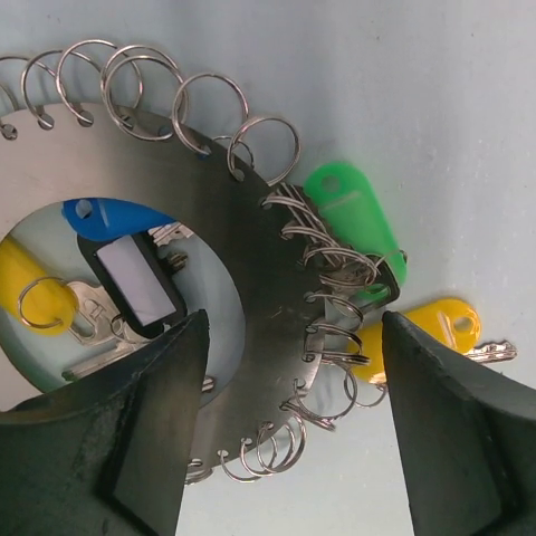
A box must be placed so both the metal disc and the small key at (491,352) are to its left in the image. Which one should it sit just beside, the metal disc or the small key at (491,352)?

The small key

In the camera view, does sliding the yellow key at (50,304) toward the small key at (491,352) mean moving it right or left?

Right

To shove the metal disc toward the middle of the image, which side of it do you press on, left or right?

Left

